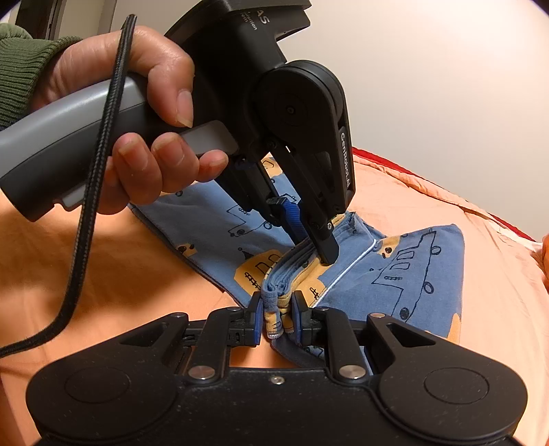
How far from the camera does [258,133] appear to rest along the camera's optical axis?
0.399ft

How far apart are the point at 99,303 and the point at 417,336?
17.7 cm

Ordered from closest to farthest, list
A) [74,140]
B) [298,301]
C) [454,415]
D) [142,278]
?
[454,415] → [74,140] → [298,301] → [142,278]

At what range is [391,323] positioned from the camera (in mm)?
83

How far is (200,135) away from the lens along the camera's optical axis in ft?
0.359

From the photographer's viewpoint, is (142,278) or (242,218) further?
(242,218)

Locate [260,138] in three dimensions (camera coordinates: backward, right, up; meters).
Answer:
(-0.124, -0.009, 0.051)

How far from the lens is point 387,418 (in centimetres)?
3.9

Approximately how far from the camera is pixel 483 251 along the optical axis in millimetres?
313

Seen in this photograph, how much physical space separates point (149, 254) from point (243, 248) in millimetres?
77

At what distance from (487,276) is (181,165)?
0.369 m

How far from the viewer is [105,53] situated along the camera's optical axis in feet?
0.226

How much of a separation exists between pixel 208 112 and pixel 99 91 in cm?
5.5

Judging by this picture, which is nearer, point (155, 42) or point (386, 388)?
point (386, 388)

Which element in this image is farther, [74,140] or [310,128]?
[310,128]

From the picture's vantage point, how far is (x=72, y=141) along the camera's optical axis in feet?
0.224

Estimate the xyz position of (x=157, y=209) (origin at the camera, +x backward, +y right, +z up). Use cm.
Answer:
(-22.2, -11.5, 2.6)

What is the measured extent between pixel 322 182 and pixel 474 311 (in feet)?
0.715

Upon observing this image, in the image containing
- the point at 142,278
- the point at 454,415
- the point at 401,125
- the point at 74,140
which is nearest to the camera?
the point at 454,415

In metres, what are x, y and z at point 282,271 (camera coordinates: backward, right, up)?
(-0.168, 0.003, -0.023)

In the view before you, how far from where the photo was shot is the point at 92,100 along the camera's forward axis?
0.071 metres

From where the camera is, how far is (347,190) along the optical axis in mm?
135

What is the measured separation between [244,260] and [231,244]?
22 millimetres
